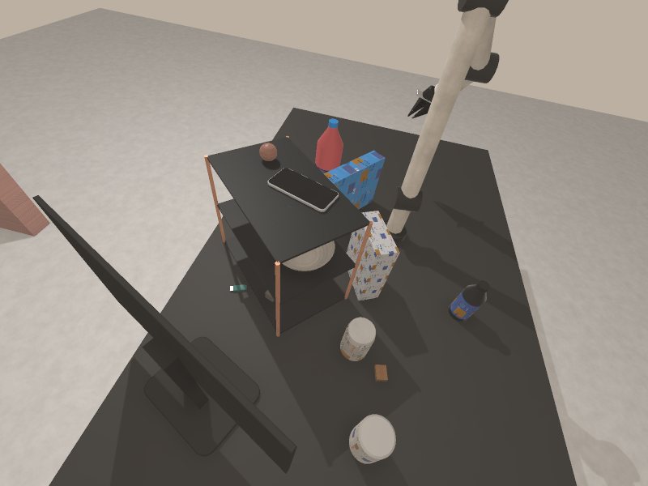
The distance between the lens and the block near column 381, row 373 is 749 millimetres.
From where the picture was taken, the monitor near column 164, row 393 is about 670 millimetres away.
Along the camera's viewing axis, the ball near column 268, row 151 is 715 millimetres out.
